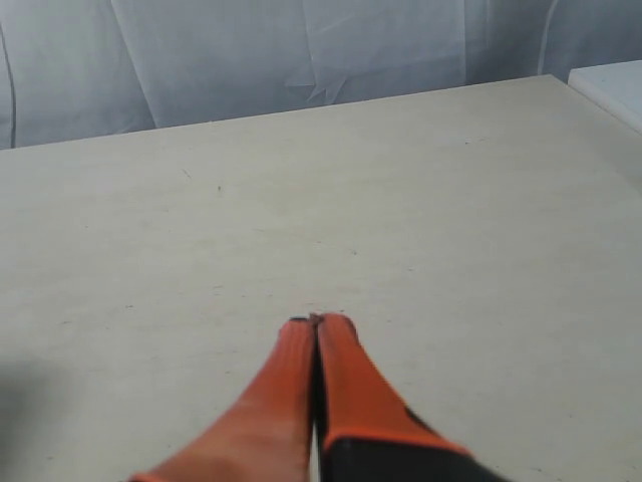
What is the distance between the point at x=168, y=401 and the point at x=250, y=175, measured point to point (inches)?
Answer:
10.8 inches.
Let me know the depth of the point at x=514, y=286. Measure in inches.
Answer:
14.1 inches.
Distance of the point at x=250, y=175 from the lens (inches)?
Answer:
21.0 inches.
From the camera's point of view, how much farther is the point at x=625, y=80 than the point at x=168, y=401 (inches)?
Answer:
11.1 inches.
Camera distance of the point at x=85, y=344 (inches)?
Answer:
14.2 inches.
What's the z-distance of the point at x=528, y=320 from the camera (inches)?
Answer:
13.1 inches.
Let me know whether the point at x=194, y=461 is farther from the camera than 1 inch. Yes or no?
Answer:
Yes.
